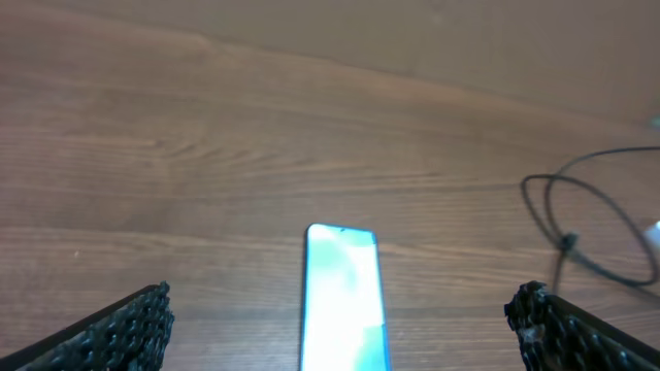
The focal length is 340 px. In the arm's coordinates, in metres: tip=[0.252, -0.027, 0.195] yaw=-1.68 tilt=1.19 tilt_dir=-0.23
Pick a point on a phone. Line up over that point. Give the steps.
Phone: at (344, 329)
Where the gripper would land: below the picture
Offset right in the picture ≈ 0.073 m
Offset up in the picture ≈ 0.060 m
Picture right, in the arm's axes = (cos(yaw), sin(yaw)) = (cos(-1.68), sin(-1.68)) = (-0.109, -0.994)
Picture up, in the arm's axes = (-sin(yaw), cos(yaw)) = (0.994, -0.109)
Move = offset right × picture right + offset up × picture up = 0.073 × (-0.109, -0.994) + 0.060 × (0.994, -0.109) = (0.052, -0.079) m
New position = tip + move = (0.252, -0.027) + (0.052, -0.079) = (0.304, -0.106) m
Distance to move = √(0.052² + (-0.079)²) = 0.095 m
Already lined up (within 0.02 m)? 0.095 ≥ 0.02, so no
